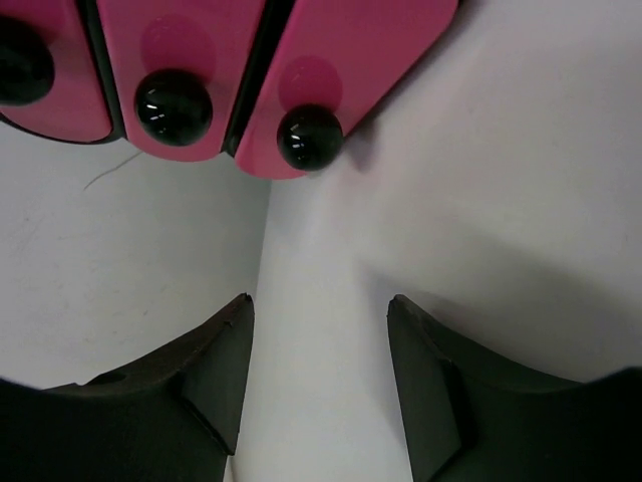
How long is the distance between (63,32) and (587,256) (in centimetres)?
18.5

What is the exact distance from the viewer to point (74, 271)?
46.0cm

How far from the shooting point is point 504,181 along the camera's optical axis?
116mm

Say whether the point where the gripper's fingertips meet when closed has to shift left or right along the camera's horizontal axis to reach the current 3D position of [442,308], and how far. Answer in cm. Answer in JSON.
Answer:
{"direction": "right", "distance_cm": 4.3}

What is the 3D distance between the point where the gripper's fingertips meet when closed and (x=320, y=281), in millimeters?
107

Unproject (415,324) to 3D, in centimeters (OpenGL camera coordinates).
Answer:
(2.4, -2.2, -10.9)

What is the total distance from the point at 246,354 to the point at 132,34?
118 millimetres

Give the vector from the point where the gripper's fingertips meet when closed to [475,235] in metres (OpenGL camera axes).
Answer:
(0.050, 0.025, 0.023)

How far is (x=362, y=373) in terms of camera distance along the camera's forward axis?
191mm

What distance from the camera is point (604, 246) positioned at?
87 millimetres

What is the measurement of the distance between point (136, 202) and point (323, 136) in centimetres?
35.4

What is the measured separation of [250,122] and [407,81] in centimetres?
7.7

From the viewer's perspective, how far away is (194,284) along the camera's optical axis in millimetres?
507

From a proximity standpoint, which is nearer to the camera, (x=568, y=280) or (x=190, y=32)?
(x=568, y=280)

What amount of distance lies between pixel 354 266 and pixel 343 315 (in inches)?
1.17

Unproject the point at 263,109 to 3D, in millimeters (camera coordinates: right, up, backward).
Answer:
(-30, 62, -181)

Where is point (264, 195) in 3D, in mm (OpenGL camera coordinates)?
(-80, 63, -493)

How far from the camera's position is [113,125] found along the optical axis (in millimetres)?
213

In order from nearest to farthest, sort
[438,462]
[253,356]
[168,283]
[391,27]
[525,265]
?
[438,462], [525,265], [391,27], [253,356], [168,283]

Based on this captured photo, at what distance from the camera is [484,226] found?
123mm

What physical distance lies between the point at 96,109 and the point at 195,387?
0.174 m

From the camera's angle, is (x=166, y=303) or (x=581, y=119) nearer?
(x=581, y=119)

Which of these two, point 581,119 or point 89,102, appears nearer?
point 581,119

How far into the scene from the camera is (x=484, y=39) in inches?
5.08

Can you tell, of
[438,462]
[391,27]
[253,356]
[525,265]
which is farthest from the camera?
[253,356]

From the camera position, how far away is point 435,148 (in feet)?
0.492

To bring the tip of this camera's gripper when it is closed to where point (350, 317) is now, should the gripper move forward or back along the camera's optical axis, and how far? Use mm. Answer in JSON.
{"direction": "forward", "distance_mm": 61}
